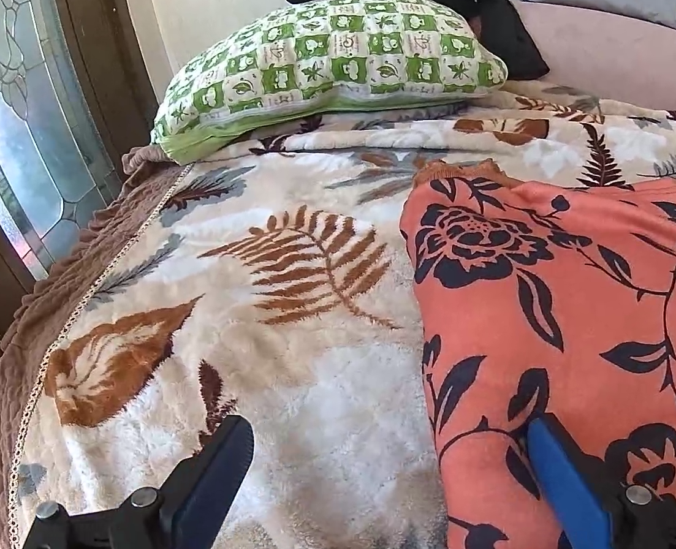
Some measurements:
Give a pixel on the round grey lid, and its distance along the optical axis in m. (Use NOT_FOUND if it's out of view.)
NOT_FOUND
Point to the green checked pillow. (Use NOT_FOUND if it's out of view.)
328,67
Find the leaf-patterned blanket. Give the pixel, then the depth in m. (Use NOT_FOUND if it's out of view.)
298,374, 0.194 metres
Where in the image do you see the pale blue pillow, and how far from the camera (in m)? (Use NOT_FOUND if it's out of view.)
NOT_FOUND
